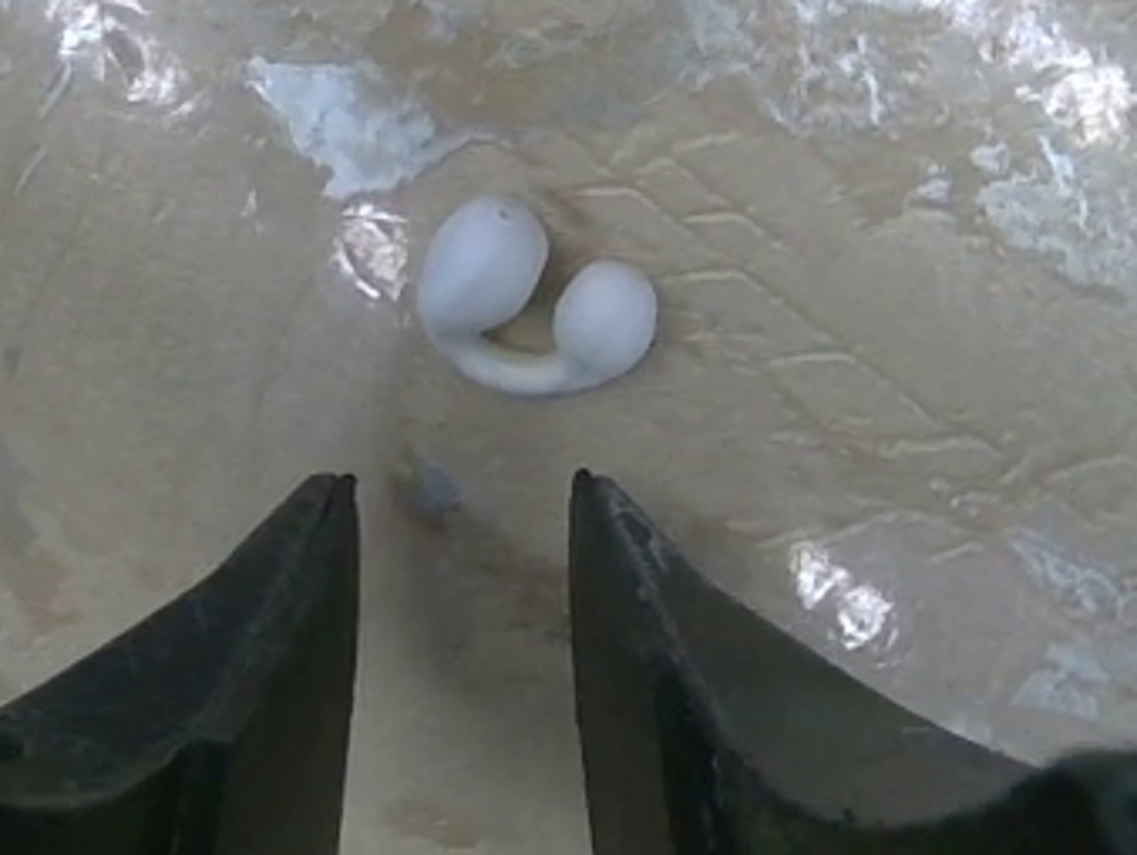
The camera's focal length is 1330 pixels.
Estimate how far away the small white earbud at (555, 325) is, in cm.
16.1
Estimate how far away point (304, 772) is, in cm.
9.8
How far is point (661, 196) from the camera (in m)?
0.157
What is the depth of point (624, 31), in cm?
15.3
